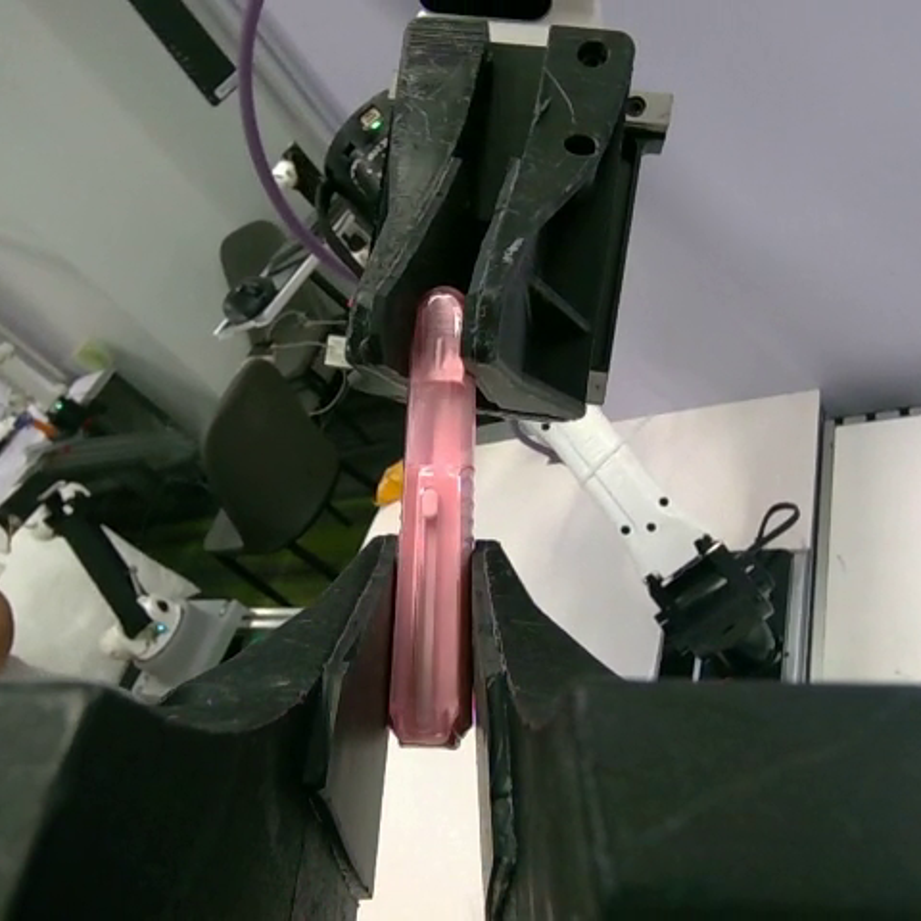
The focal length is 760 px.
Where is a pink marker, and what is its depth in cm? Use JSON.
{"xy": [430, 682], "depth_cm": 11.6}
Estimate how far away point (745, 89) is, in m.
0.56
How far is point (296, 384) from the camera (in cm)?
274.2
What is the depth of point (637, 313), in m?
0.78
